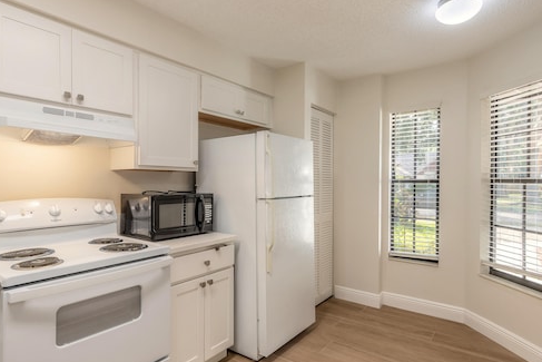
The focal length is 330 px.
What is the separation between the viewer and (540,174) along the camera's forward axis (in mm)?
2572

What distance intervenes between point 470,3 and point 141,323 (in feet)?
8.96

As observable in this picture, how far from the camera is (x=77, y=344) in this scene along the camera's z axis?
150 cm

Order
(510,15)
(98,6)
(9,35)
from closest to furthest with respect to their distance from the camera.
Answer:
(9,35), (98,6), (510,15)

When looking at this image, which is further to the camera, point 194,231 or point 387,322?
point 387,322

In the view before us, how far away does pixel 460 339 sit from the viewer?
296cm

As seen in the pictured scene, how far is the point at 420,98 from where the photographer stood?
3558mm

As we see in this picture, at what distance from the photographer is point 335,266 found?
3.97 metres

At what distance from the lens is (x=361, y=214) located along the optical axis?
379 centimetres

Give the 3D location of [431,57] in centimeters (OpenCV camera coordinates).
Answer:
(153, -119, 323)

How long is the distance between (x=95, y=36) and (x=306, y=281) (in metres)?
2.47

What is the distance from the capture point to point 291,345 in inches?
108

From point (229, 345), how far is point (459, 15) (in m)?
2.77

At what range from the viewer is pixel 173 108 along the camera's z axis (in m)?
2.44

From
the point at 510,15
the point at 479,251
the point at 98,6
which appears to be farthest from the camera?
the point at 479,251

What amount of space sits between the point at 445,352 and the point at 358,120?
237cm

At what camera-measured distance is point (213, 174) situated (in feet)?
9.02

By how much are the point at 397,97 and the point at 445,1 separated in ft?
5.12

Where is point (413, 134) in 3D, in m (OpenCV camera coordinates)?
(1.53, -0.51, 3.63)

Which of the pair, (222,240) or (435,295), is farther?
(435,295)

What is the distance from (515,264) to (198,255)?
8.41ft

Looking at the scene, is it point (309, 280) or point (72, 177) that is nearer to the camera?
point (72, 177)

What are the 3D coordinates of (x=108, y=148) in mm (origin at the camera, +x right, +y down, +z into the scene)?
(-1199, -237, 2372)
